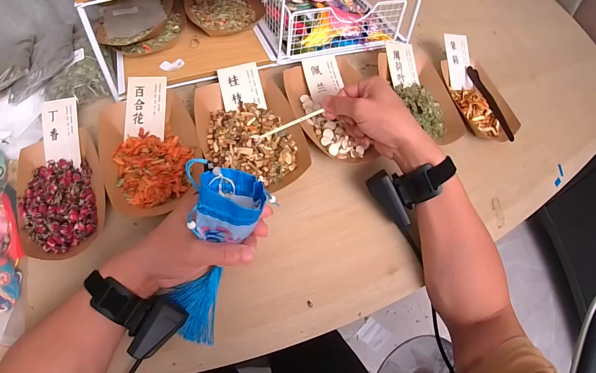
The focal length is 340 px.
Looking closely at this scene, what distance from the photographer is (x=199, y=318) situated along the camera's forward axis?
32.7 cm

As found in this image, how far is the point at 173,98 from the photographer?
417 millimetres

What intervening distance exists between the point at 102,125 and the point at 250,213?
0.24 metres

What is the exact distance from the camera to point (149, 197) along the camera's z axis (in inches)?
14.13

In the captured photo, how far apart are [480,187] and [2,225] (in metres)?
0.65

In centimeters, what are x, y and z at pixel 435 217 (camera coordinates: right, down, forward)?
(15.0, 3.6, 34.4)

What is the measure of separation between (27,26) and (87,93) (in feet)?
0.78

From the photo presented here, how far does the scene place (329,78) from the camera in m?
0.47

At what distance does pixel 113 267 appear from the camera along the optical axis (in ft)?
0.90

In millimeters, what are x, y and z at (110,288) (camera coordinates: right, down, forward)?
(-166, 99, 266)

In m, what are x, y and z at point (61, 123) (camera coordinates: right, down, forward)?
(-0.303, -0.076, 0.353)

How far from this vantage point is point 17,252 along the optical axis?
30.0cm

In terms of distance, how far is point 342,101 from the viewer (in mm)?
366

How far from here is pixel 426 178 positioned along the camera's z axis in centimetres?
34.0

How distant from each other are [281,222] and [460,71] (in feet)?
1.38

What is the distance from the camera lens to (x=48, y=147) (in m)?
0.35
